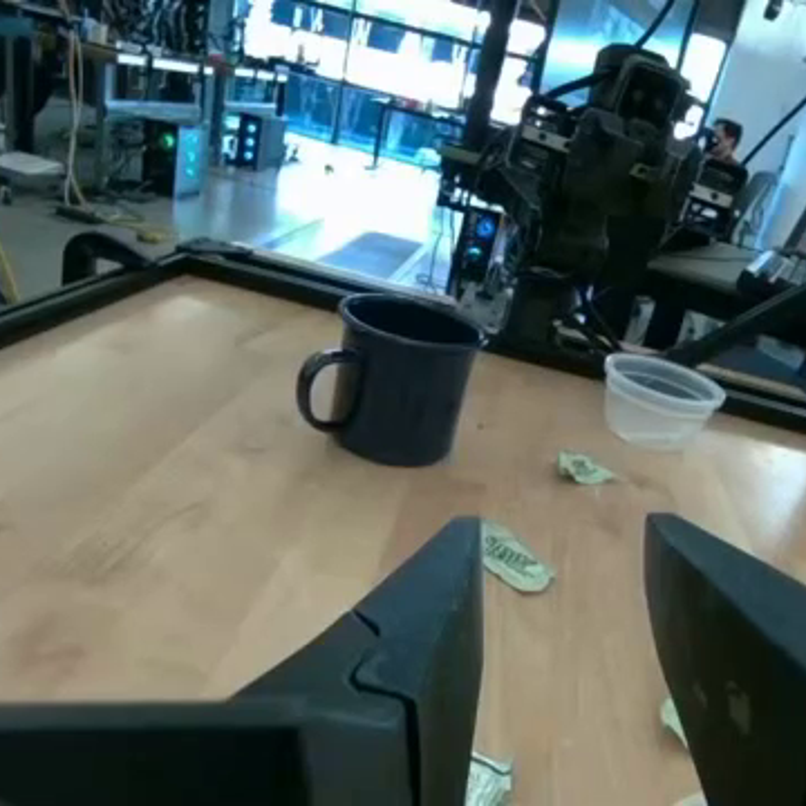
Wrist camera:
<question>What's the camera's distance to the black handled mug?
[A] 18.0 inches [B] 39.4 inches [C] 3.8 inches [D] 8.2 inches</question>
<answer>A</answer>
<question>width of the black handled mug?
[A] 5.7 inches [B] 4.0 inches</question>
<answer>B</answer>
